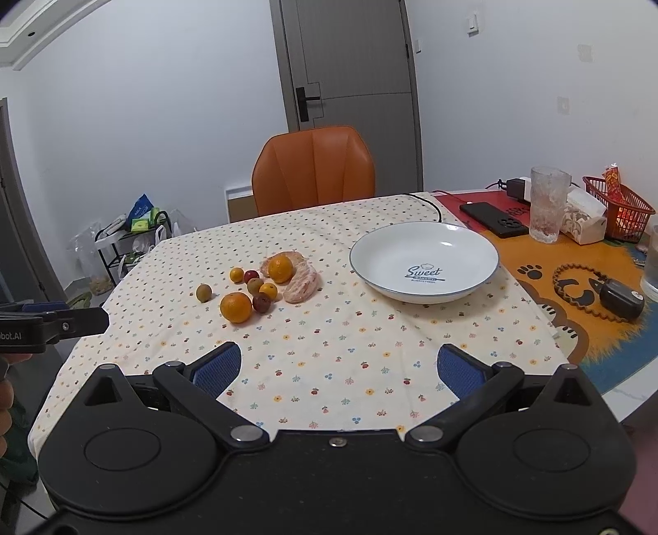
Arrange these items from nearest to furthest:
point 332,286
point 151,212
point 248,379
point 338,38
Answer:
point 248,379, point 332,286, point 338,38, point 151,212

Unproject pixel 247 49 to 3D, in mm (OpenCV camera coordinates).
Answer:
(-582, -1421, 1522)

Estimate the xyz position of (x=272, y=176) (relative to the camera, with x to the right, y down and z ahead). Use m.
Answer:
(-0.254, -0.367, 1.122)

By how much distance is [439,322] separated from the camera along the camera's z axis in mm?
334

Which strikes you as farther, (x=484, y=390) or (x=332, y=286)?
(x=332, y=286)

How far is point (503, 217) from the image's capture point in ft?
1.763

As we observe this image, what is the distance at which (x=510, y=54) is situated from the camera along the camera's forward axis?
2.522 feet

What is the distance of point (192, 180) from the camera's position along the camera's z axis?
1908 mm

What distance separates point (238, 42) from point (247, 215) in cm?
119.6

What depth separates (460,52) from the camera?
1086 mm

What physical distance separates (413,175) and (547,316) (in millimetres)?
1937

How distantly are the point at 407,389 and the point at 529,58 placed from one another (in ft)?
3.555

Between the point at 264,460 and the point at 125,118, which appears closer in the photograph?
the point at 264,460

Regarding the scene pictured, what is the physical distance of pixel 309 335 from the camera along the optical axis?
0.346 meters

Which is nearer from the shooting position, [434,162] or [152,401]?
[152,401]

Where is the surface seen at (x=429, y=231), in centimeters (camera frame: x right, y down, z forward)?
(14.6, -6.5, 47.2)

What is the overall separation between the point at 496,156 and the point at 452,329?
1.093m

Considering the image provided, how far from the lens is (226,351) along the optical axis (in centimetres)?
11.8

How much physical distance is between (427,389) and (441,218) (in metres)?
0.376

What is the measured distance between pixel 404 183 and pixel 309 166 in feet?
3.715

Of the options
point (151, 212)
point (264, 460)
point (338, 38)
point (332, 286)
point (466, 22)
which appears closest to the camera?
point (264, 460)

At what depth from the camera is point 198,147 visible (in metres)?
1.804

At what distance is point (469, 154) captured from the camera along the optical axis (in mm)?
1335
